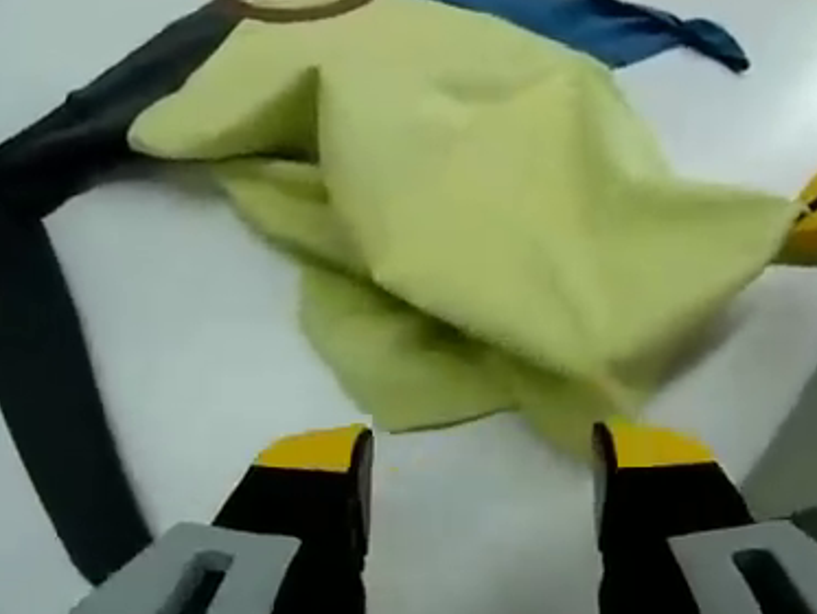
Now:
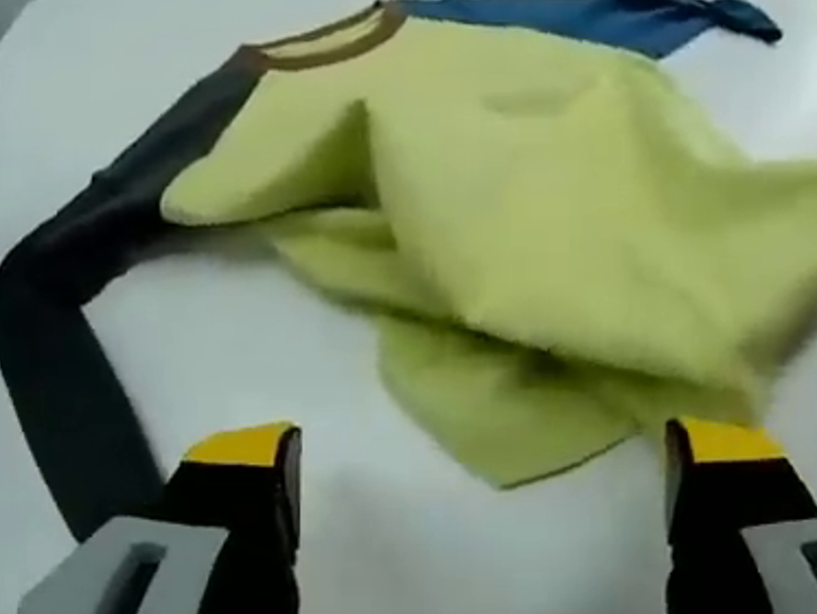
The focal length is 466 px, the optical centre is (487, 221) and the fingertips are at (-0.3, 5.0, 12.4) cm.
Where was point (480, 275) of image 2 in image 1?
[390, 241]
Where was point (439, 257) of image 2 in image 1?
[363, 220]
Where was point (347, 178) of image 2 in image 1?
[299, 133]
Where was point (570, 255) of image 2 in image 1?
[482, 237]
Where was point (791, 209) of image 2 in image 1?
[705, 228]
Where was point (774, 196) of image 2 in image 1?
[692, 213]
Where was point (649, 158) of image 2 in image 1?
[580, 162]
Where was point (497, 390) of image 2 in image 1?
[399, 348]
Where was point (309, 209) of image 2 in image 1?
[261, 157]
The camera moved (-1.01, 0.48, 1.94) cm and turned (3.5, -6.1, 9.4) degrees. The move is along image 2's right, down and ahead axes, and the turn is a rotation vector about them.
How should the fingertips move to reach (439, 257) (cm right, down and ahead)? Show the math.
Match in image 1: (363, 220)
Lens distortion: small
With the camera's turn undone = (363, 220) rotated by (-3.5, 6.1, -9.4) degrees = (418, 264)
Shift in x = 418 - 439 = -21 px
Pixels from centre = 418 - 487 = -69 px
Depth = (focal length * move right - pixels from centre * move ahead) / shift = (466 * (-1.01) - (-69) * 1.94) / (-21) = (-470.66 - (-133.86)) / (-21) = -336.8 / (-21) = 16.0 cm
Right of the camera = (x - centre x) * depth / focal length = (439 - 487) * 16.0 / 466 = -1.6 cm
Down from the camera = (y - centre y) * depth / focal length = (257 - 221) * 16.0 / 466 = 1.2 cm
Offset = (right, down, depth) - fingertips = (-1.6, 1.2, 16.0) - (-0.3, 5.0, 12.4) = (-1.3, -3.8, 3.6) cm
Between the fingers? no
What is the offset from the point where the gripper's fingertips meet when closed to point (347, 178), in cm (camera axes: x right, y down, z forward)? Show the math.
Match in image 1: (299, 133)
Lens distortion: too large to triangulate
Depth: about 19.2 cm
Right of the camera: about -6.0 cm
Down from the camera: about -1.8 cm
Offset = (right, down, depth) - fingertips = (-6.0, -1.8, 19.2) - (-0.3, 5.0, 12.4) = (-5.7, -6.8, 6.8) cm
Between the fingers? no
